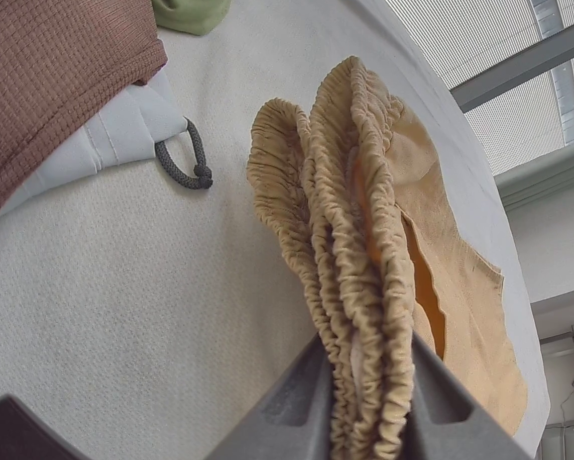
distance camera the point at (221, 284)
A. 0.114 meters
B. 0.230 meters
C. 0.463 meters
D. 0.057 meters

A.

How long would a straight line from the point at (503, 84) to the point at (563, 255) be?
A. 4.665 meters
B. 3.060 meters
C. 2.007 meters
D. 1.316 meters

D.

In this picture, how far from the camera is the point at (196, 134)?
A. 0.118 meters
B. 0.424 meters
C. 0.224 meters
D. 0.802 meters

A.

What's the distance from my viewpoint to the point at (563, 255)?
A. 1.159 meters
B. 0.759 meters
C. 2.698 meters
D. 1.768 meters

A.

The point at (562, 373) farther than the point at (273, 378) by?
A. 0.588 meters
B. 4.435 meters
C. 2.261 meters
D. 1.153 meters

D.

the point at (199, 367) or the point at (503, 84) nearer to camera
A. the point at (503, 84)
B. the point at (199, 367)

B.

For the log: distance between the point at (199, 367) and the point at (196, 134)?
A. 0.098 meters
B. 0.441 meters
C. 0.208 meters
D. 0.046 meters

A.

